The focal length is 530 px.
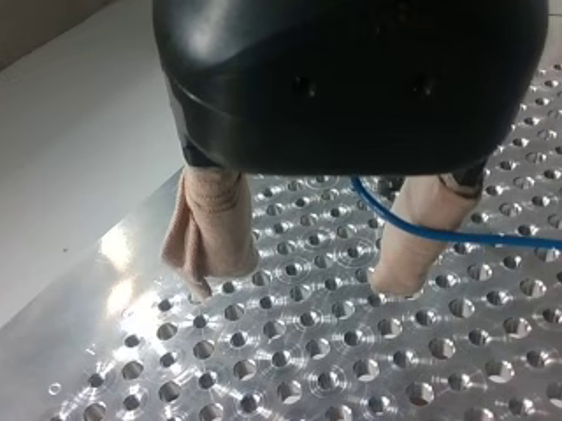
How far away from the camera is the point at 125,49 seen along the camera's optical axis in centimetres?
221.2

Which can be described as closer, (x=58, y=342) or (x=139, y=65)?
(x=58, y=342)

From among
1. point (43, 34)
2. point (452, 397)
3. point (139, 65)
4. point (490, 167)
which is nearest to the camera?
point (452, 397)

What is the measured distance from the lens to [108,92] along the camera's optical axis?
6.399 feet

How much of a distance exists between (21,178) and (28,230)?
0.275m

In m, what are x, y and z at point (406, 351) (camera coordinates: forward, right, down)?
(0.191, 0.046, 0.051)

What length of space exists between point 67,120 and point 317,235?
179.0cm

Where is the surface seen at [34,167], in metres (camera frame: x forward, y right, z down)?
(1.650, -0.751, -0.130)

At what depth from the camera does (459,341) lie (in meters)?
0.191

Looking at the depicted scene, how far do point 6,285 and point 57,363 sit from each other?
1.201 meters

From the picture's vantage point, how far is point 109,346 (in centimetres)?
21.9

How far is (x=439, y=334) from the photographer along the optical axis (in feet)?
0.637

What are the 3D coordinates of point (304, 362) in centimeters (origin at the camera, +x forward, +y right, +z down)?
(19.6, 0.9, 5.6)

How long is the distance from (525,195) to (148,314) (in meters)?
0.175

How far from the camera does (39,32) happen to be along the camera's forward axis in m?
2.420

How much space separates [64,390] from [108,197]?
4.326ft

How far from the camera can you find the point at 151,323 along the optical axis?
224mm

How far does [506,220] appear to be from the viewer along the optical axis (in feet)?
0.756

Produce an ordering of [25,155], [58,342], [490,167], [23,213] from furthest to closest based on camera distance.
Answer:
1. [25,155]
2. [23,213]
3. [490,167]
4. [58,342]

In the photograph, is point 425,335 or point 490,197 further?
point 490,197

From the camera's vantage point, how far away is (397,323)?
0.660ft

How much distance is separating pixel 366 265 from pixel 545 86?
0.163m

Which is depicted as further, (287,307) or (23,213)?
(23,213)
